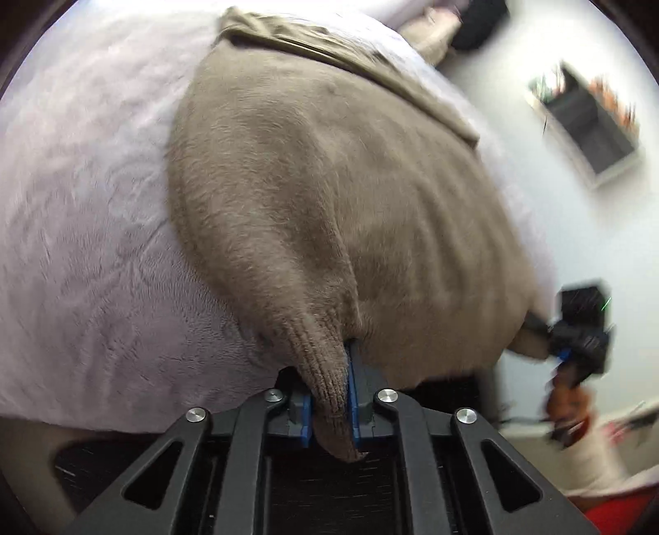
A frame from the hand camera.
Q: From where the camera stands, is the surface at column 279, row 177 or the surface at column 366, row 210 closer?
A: the surface at column 279, row 177
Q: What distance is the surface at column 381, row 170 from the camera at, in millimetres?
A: 149 millimetres
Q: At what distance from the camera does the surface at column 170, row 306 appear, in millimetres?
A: 85 millimetres
